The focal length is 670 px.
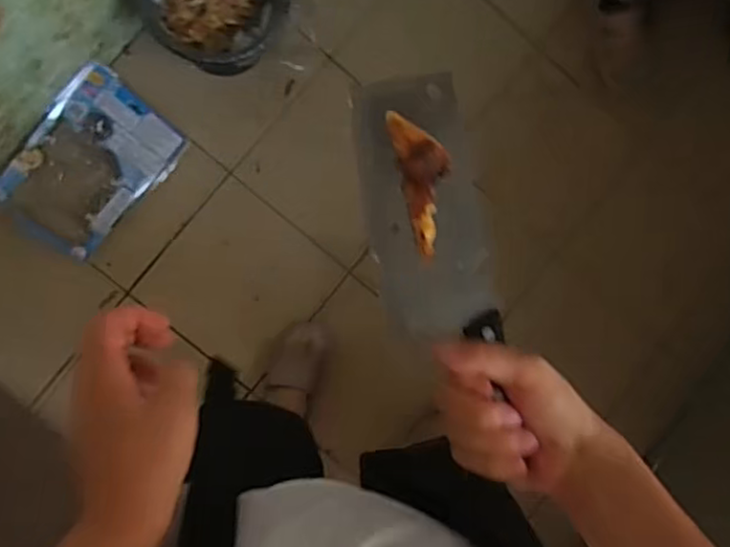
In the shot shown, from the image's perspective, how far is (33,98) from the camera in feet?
3.640

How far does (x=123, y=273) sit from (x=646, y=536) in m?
1.067

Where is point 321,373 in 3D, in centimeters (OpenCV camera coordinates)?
(-7.9, 18.4, 123.8)

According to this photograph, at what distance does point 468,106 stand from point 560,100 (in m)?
0.178

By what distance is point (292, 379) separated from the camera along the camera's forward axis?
125.3 centimetres

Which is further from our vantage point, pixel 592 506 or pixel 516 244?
pixel 516 244

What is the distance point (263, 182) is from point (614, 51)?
717 millimetres

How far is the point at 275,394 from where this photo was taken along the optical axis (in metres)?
1.270

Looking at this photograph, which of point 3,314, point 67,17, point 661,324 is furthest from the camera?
point 661,324

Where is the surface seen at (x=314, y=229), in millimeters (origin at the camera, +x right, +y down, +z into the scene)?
(-97, -85, 1288)

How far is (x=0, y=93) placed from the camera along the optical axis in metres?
1.014

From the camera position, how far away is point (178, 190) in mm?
1252

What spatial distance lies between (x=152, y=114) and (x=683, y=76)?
0.992 meters

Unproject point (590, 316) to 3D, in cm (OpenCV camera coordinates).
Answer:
(45.6, 8.6, 136.5)

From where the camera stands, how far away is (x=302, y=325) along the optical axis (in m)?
1.245

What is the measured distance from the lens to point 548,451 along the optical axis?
0.409 metres

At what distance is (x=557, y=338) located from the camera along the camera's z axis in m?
1.371

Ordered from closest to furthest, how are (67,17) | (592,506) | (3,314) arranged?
(592,506)
(67,17)
(3,314)

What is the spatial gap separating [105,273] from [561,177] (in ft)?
2.936

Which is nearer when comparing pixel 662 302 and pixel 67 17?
pixel 67 17

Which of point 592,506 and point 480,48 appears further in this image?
point 480,48

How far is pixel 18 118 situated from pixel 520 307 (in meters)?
0.975

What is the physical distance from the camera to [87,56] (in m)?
1.179
